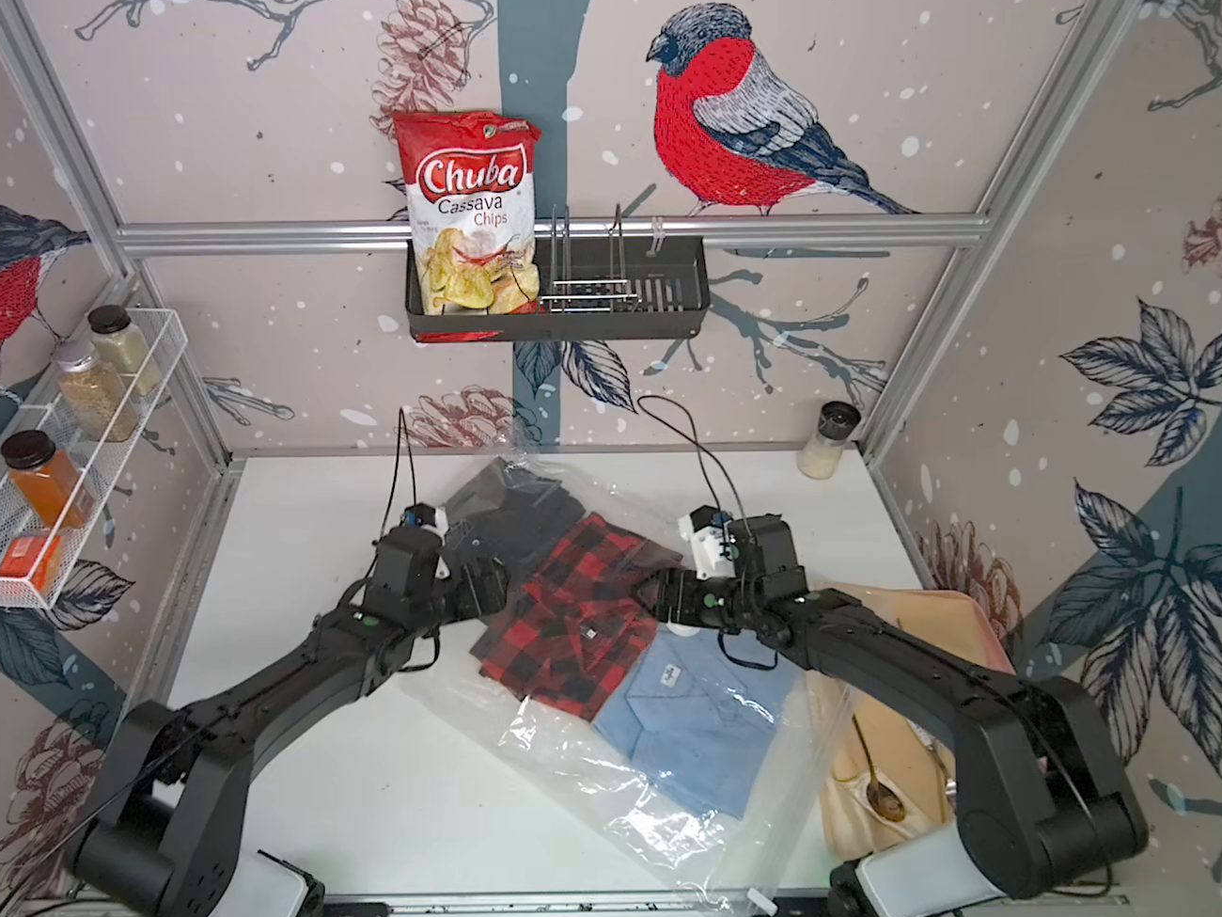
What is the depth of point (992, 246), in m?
0.952
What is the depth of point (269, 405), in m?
1.218
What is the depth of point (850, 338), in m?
1.135
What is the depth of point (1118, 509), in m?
0.777
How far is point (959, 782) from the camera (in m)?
0.479
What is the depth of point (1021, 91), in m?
0.834
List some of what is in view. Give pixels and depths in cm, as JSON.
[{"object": "spice jar black lid", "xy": [106, 320], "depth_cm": 81.7}, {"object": "pepper grinder black cap", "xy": [837, 421], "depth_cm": 111.6}, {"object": "orange sauce jar", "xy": [41, 473], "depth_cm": 67.0}, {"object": "red Chuba cassava chips bag", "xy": [469, 180], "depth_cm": 83.1}, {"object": "small orange box", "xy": [23, 559], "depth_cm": 68.2}]
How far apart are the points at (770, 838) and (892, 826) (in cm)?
14.4
